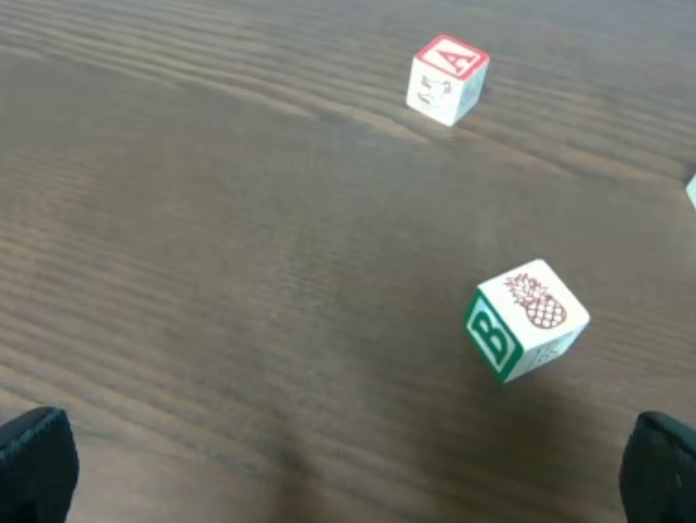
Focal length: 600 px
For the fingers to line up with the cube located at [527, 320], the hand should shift 65 mm to the right.
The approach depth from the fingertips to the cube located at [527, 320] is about 104 mm.
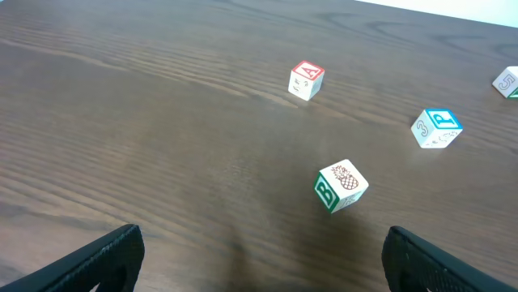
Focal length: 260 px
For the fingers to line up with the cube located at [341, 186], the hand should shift 65 mm to the right.
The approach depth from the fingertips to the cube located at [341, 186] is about 104 mm.
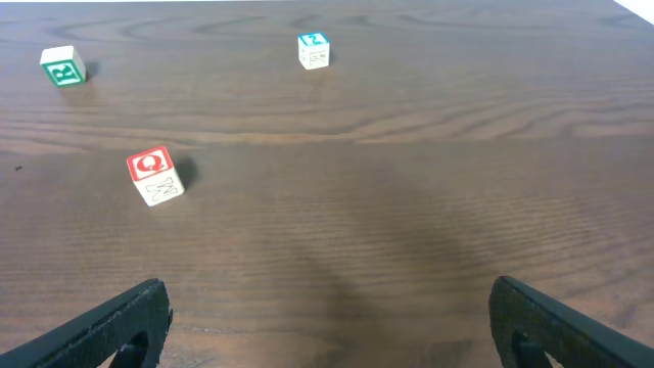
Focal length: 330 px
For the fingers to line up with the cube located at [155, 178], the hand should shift 130 mm to the left.
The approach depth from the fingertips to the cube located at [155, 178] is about 159 mm.
